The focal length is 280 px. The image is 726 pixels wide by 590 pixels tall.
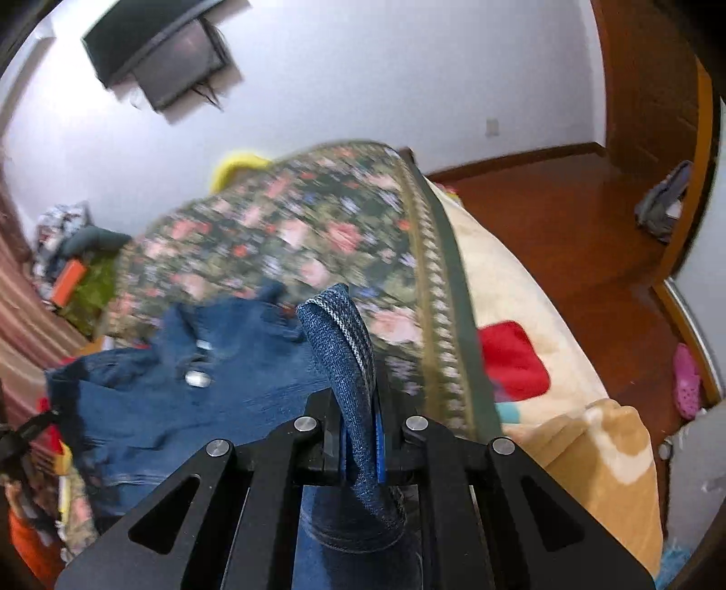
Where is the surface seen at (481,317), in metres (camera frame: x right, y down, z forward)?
(0.138, 0.018, 0.284)

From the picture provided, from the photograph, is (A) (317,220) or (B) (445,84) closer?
(A) (317,220)

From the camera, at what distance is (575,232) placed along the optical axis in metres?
0.853

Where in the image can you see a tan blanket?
(590, 454)

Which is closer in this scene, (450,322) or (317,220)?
(450,322)

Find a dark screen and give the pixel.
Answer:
[159,59]

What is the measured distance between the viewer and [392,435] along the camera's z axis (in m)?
0.073

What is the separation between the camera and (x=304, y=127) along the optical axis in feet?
3.427

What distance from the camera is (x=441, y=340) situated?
0.893ft

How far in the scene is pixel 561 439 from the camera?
0.145 metres

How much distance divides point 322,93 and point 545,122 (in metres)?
1.189

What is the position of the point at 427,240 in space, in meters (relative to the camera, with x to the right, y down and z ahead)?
(0.096, -0.080, 0.361)

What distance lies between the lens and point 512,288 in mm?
298

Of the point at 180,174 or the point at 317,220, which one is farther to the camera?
the point at 180,174

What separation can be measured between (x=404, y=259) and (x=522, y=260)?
753 millimetres

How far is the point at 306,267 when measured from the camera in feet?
1.208

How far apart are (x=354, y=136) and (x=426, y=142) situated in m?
0.350

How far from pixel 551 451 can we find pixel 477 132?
1.430m

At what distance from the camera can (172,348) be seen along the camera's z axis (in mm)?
241
